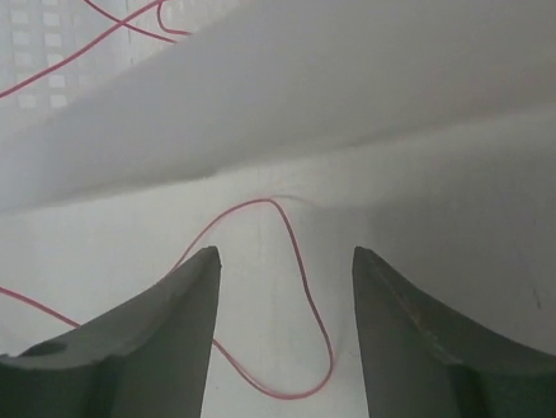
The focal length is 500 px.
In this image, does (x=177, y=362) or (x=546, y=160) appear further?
(x=546, y=160)

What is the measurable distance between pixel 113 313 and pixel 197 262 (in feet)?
0.105

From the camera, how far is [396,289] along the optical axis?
99 millimetres

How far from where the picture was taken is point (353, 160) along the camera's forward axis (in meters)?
0.167

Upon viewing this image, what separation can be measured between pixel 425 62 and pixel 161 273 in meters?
0.178

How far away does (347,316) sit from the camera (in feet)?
0.576

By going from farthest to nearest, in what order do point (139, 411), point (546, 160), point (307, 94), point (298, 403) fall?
1. point (298, 403)
2. point (307, 94)
3. point (546, 160)
4. point (139, 411)

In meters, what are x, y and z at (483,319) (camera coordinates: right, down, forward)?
(0.059, 0.031, 0.139)

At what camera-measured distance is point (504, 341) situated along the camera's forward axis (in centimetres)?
7.1

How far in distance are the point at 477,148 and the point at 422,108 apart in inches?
0.80

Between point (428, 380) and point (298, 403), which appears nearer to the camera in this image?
point (428, 380)

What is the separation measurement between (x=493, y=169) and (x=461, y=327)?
6.8cm

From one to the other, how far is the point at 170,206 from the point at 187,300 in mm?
155

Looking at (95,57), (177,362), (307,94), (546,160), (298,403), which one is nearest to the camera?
(177,362)

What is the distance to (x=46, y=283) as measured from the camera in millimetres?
388

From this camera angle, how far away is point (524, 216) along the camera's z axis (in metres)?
0.129

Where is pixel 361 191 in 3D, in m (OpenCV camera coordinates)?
(0.029, -0.006, 0.166)

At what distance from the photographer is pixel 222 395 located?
23.4 cm

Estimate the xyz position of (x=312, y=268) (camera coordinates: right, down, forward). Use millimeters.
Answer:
(14, 22, 185)

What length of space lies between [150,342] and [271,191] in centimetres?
12.5

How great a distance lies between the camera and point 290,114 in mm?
179

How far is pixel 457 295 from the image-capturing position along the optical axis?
0.145 meters

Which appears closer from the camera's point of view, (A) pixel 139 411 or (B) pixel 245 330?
(A) pixel 139 411
